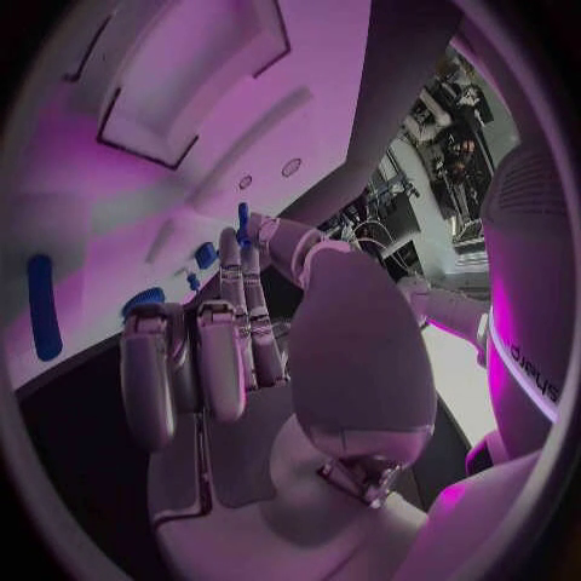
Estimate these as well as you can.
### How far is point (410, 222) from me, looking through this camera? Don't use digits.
forty-seven inches

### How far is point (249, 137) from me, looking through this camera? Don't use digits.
three inches

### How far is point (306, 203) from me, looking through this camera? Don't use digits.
twelve inches

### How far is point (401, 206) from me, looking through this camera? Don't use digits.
forty-seven inches

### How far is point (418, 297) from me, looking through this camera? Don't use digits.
fifteen inches

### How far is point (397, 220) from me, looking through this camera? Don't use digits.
forty-eight inches

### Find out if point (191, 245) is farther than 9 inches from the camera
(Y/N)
N

